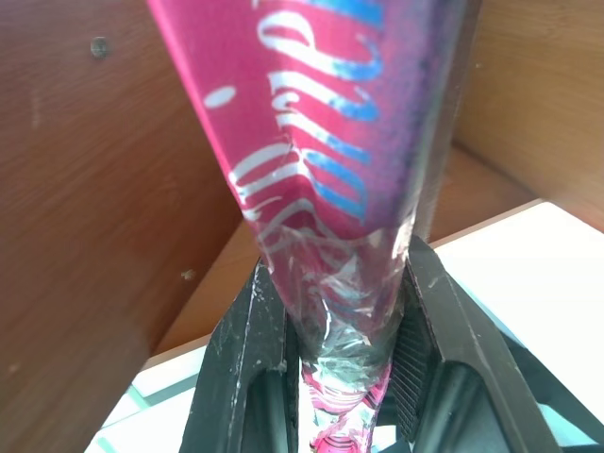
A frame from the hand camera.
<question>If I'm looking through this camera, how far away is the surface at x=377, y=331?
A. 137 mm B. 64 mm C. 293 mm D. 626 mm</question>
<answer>B.</answer>
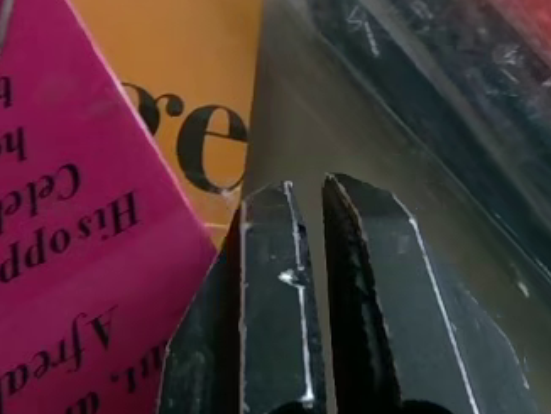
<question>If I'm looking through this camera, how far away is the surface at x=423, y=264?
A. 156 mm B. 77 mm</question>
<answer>B.</answer>
